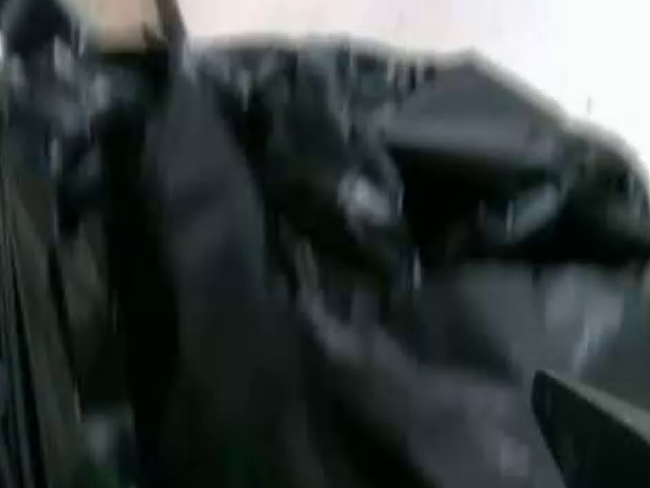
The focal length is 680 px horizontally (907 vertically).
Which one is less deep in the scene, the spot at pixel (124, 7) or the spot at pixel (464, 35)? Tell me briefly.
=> The spot at pixel (464, 35).
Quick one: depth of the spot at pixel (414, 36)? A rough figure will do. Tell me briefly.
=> Around 74 cm.
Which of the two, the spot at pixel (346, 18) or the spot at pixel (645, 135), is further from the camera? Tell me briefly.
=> The farther one is the spot at pixel (346, 18).
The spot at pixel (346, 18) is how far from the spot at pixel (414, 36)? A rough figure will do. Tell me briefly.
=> 14 cm or so.
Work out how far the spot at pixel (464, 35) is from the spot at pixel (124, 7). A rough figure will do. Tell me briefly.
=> Straight line: 87 cm.
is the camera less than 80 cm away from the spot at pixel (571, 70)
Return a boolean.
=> true
